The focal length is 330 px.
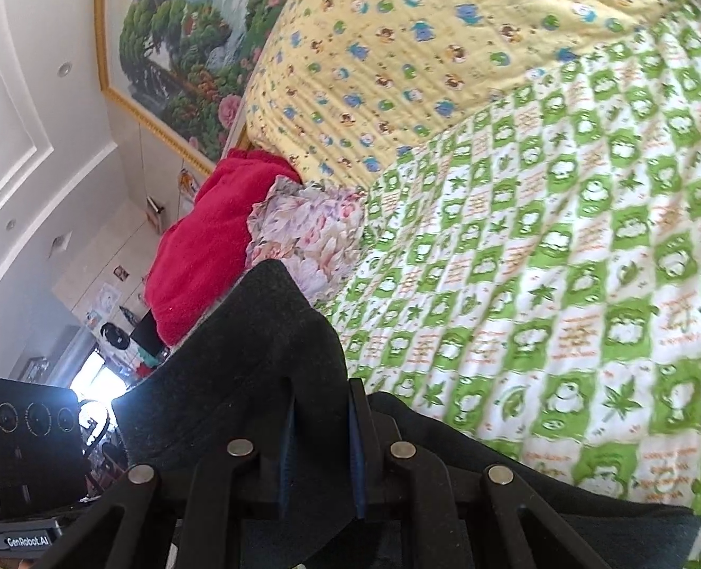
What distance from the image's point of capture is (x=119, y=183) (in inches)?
84.94

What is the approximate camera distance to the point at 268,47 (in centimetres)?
67.4

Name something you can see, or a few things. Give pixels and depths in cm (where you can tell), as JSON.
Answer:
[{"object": "framed painting", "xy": [174, 34]}, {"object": "pants", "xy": [269, 356]}, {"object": "floral cloth", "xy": [317, 229], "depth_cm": 65.2}]

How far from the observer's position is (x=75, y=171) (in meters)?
1.565

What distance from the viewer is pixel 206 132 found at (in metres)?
1.233

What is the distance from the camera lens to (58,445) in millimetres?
123

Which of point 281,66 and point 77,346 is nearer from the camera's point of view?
point 281,66

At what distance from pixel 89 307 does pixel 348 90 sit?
10.052ft

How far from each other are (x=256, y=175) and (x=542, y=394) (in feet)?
2.353

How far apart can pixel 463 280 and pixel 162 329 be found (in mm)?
593

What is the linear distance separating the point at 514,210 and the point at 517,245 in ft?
0.171

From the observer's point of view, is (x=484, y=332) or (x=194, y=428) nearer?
(x=194, y=428)

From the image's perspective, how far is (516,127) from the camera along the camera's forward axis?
0.342 meters

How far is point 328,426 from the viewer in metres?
0.108

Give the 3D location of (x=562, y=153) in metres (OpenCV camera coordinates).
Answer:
(0.231, -0.142, 0.274)

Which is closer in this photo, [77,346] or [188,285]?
[188,285]

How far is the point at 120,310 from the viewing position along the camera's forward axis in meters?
2.476

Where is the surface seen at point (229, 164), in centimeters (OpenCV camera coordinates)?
(-31.9, -32.8, 79.0)
